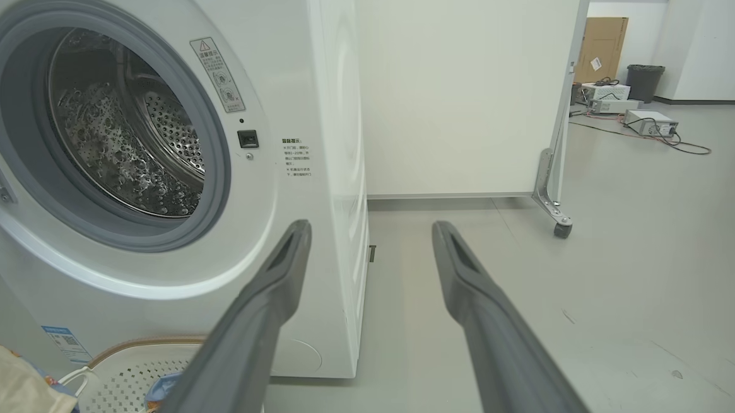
At what distance from the camera does the spot at (538, 60) appear? Measure in millimetres. ~849 mm
Tell me how far into the scene the spot at (223, 118) sits, measured from the camera. Measure in millimetres. ~335 mm
checking depth order, the spot at (643, 330) or the spot at (659, 208) nearer the camera? the spot at (643, 330)
I want to know how far the spot at (537, 21) is from the spot at (659, 208). Measure in millimetres. ~747 mm
how far away is the spot at (24, 60) from the camera in this shot
Measure in millimetres. ~313 mm
Compared with the spot at (537, 21), is the spot at (318, 302) closer to the camera? (yes/no) yes
Estimate, in the real 3D scene, the distance from the spot at (24, 60) to the spot at (643, 330). Measure in millimetres. ~1073 mm
Roughly how far is the spot at (223, 118) from the spot at (318, 302) in the actual scene? Measure in millimetres. ~272 mm
